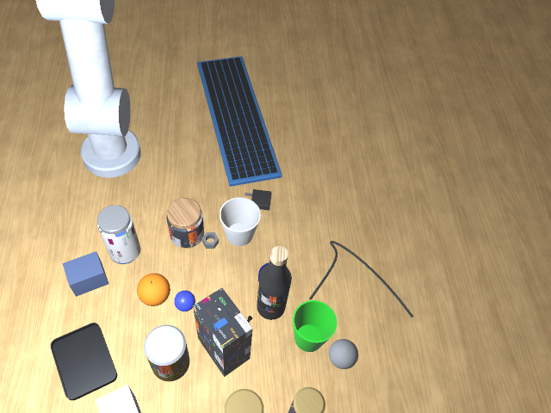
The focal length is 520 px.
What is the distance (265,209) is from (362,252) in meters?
0.242

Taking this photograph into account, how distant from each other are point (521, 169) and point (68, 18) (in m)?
1.108

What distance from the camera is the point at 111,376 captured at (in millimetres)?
983

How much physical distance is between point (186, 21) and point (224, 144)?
51.7 centimetres

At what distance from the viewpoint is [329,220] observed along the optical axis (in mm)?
1216

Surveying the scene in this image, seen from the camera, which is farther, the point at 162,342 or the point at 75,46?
the point at 75,46

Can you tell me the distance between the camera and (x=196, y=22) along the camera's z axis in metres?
1.576

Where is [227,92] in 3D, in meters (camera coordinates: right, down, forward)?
(-0.129, -0.307, 1.399)

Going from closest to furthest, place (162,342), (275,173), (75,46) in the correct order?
(162,342) → (75,46) → (275,173)

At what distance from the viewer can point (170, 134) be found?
1.326 meters

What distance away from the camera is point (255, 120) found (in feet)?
4.431

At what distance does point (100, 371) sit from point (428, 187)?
85.2 cm

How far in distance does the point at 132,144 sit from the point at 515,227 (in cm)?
93.2

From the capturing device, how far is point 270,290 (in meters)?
0.956

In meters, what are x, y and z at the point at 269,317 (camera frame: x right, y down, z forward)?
(-0.013, 0.225, 1.060)

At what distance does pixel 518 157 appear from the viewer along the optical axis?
53.69 inches

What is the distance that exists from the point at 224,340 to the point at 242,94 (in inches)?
29.39

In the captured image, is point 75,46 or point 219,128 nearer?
point 75,46

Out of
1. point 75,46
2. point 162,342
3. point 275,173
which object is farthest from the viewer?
point 275,173

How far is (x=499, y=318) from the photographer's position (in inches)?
43.70

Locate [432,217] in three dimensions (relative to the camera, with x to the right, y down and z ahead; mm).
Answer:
(370, 25, 1241)

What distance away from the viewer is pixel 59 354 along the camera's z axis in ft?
3.275
